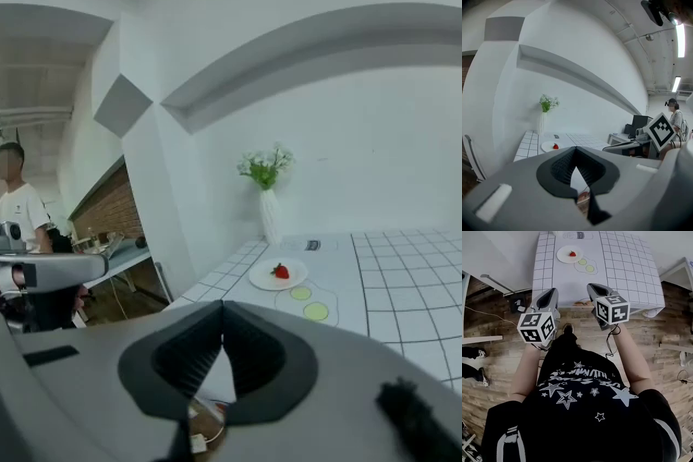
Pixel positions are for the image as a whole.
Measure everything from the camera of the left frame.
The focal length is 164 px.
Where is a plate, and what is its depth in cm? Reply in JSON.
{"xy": [261, 280], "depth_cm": 39.5}
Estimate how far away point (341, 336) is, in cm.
5.6
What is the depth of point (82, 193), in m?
1.930
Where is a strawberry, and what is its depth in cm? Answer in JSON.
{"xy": [280, 270], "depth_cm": 38.7}
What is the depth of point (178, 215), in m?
0.724
